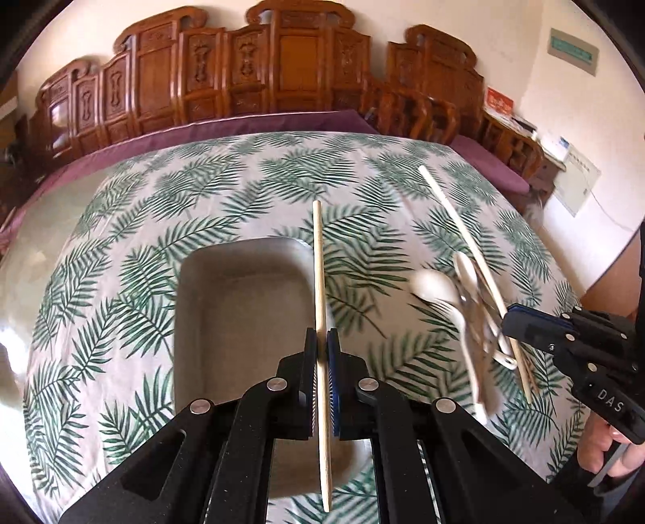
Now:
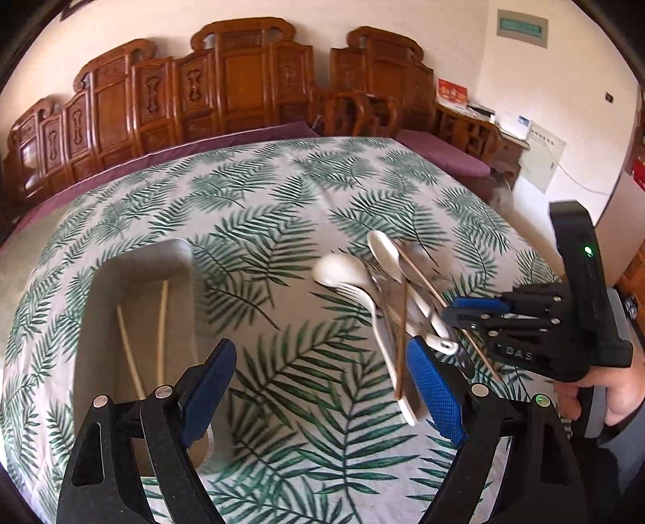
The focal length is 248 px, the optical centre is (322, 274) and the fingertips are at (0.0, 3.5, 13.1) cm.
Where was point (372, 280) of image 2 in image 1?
[461, 300]
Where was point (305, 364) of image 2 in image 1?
[409, 371]
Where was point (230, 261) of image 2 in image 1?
[329, 263]
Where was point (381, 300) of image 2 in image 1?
[466, 318]
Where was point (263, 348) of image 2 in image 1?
[374, 355]
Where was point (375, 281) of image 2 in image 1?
[464, 301]
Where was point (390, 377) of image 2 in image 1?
[470, 384]
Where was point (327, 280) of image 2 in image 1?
[426, 295]
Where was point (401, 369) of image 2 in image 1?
[481, 379]
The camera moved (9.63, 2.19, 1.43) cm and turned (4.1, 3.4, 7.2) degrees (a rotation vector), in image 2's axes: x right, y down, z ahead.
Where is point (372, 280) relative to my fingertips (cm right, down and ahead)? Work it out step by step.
Same point in image 1: (461, 300)
Lens distortion: too large to triangulate
Estimated depth ≈ 24.0 cm
Right of the camera ≈ 5.0 cm
Down from the camera ≈ 0.6 cm
Offset = (right, down, depth) - fingertips = (5.0, 0.6, 24.0) - (0.0, 3.5, 13.1) = (5.0, -2.9, 10.9) cm
Between the fingers? no
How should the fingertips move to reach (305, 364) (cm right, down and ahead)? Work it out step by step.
Same point in image 1: (409, 371)
Lens distortion: too large to triangulate
Estimated depth ≈ 19.7 cm
Right of the camera ≈ -1.4 cm
Down from the camera ≈ 7.5 cm
Offset = (right, down, depth) - fingertips = (-1.4, 7.5, 19.7) - (0.0, 3.5, 13.1) = (-1.4, 4.0, 6.6) cm
Between the fingers? no
